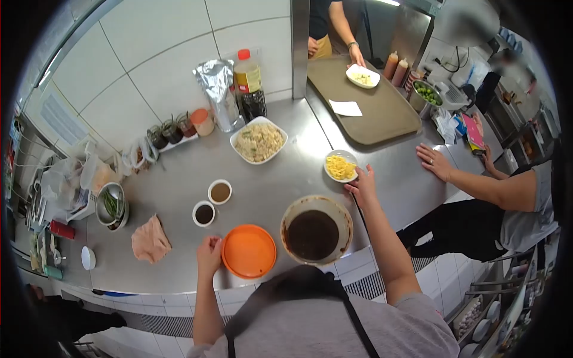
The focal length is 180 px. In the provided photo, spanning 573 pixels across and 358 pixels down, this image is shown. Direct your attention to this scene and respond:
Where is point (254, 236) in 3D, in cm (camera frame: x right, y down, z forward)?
(-8.5, 14.8, 46.0)

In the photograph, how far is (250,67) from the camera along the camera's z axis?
0.48 m

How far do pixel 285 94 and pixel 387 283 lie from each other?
0.71m

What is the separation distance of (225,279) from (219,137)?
483 mm

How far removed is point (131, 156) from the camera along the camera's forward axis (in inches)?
20.53

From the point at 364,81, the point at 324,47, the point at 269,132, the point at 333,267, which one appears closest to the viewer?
the point at 269,132

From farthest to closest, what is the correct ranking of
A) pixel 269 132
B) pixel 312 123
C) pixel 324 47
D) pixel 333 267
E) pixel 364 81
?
pixel 333 267
pixel 324 47
pixel 364 81
pixel 312 123
pixel 269 132

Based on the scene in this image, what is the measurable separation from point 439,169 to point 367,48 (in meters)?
1.75

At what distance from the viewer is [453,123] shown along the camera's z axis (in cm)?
57.5

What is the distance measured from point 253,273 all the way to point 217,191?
252 mm

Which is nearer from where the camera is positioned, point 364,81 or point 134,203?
point 134,203

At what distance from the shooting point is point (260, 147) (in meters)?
0.52

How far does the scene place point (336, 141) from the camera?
60.4 cm

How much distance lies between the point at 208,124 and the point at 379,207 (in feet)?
1.97

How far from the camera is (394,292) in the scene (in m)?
0.27

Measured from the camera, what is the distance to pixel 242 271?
1.450ft

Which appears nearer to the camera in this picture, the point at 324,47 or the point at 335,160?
the point at 335,160

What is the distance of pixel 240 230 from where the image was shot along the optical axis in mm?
465

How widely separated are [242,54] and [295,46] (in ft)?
0.58

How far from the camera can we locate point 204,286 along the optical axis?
0.33m

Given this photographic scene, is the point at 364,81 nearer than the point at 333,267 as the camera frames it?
Yes

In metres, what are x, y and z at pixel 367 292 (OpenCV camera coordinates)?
(0.617, 0.870, 1.119)

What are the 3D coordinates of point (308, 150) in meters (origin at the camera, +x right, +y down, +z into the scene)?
(0.070, -0.093, 0.578)
